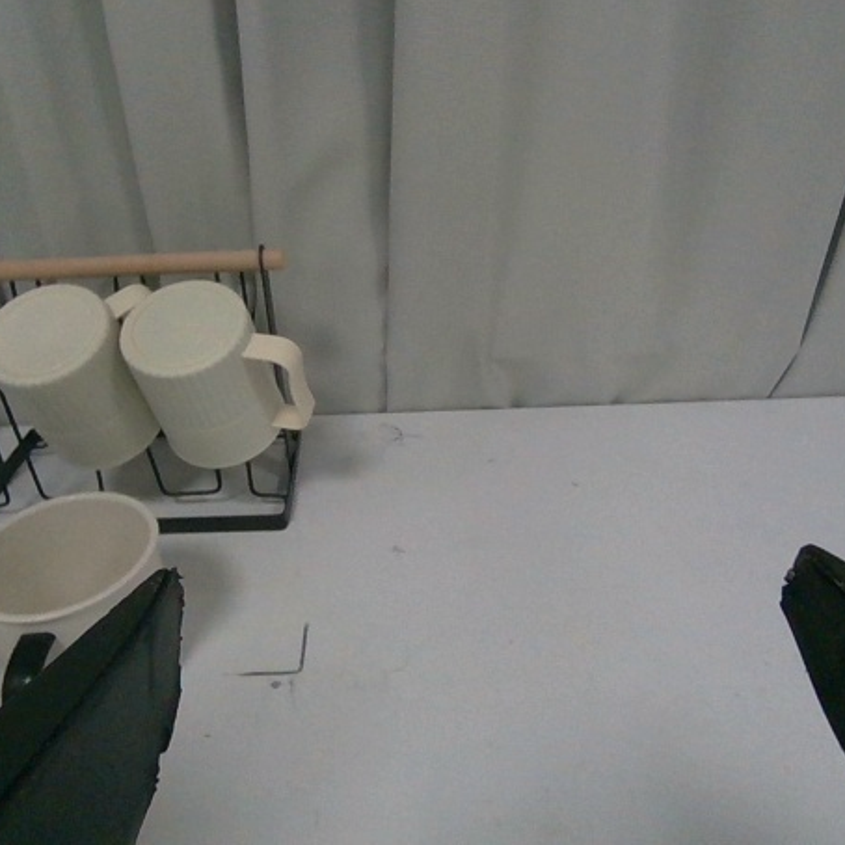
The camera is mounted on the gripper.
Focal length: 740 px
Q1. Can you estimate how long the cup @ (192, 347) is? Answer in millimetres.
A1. 116 mm.

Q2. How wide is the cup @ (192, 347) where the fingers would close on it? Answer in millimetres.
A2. Around 80 mm, I'd say.

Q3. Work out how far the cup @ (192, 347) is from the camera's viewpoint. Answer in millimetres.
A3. It's roughly 414 mm from the lens.

